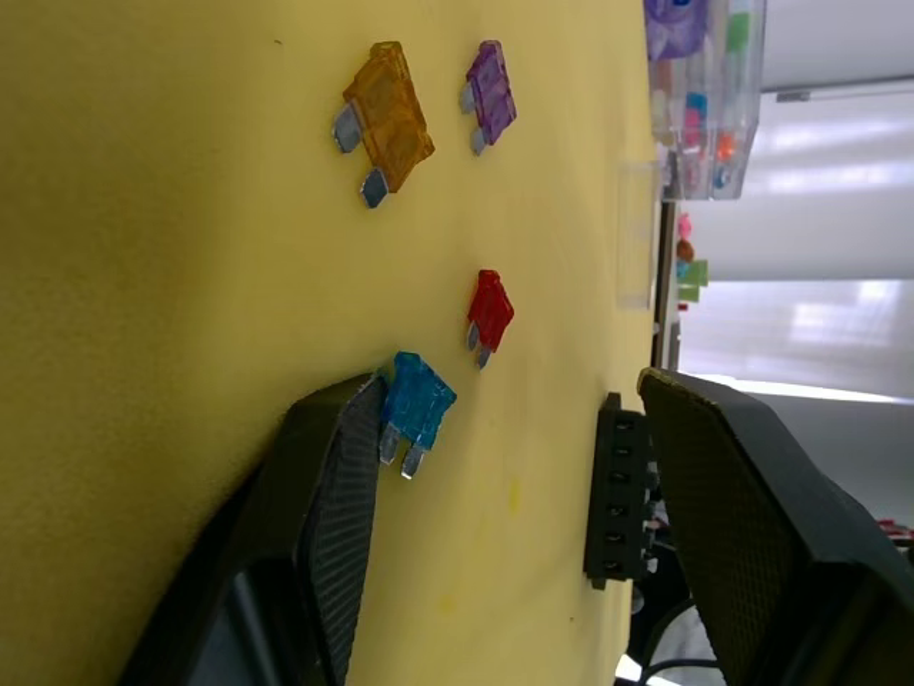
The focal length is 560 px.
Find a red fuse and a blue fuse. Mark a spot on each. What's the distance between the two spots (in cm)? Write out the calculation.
Red fuse: pixel (490, 315), depth ~ 13.4 cm
Blue fuse: pixel (417, 403), depth ~ 9.6 cm
Gap across the image ~ 2.3 cm
Depth gap = 13.4 - 9.6 = 3.8 cm
Straight-line distance = sqrt(gap across the image**2 + depth gap**2) = sqrt(2.3**2 + 3.8**2) = 4.4 cm
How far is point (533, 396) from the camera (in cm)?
17.9
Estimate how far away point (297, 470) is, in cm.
6.1
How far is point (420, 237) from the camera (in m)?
0.105
